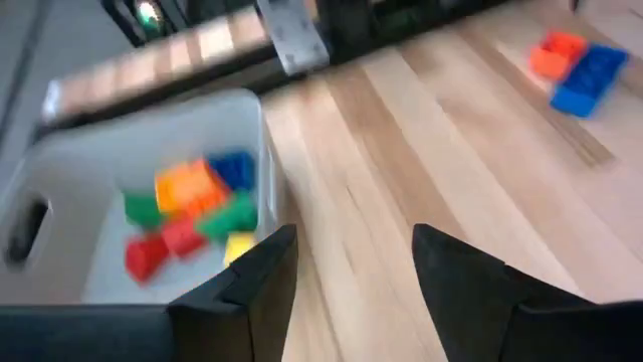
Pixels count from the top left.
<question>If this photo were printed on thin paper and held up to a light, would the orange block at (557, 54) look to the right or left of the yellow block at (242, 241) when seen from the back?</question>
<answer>left</answer>
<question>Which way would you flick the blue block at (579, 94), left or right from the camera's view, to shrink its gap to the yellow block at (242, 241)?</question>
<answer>left</answer>
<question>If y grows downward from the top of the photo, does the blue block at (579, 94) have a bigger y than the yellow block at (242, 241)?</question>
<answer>no</answer>
